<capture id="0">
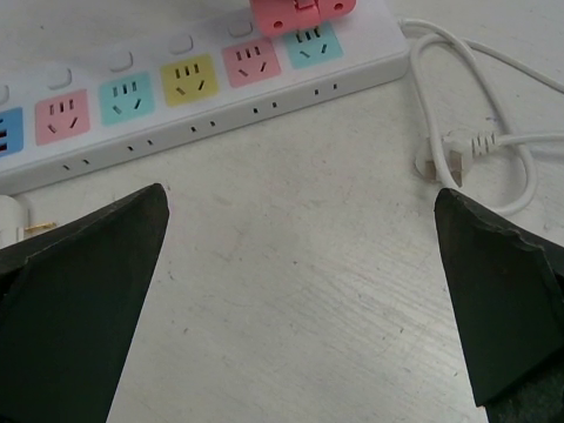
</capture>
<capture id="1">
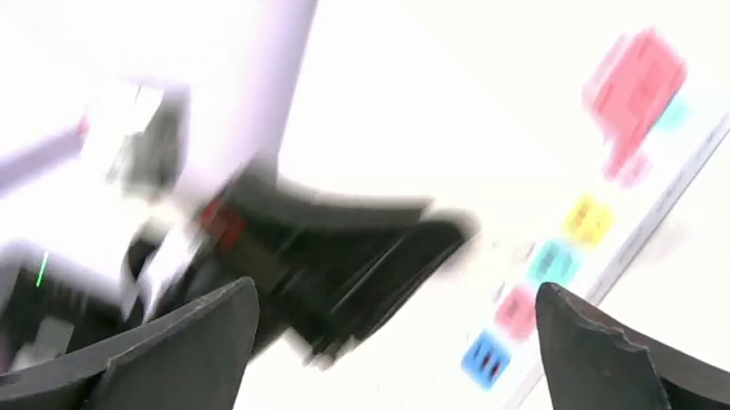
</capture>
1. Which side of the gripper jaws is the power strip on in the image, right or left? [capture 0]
left
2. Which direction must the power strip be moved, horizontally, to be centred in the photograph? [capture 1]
left
